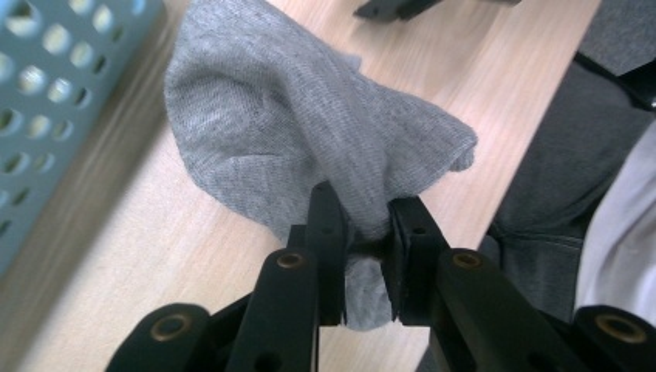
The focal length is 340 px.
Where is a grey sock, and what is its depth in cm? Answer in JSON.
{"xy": [285, 123], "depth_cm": 11.4}
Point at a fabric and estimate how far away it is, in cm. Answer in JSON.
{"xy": [616, 284], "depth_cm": 27.2}
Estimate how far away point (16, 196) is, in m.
0.12
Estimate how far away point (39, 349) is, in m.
0.16
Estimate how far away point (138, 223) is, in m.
0.16
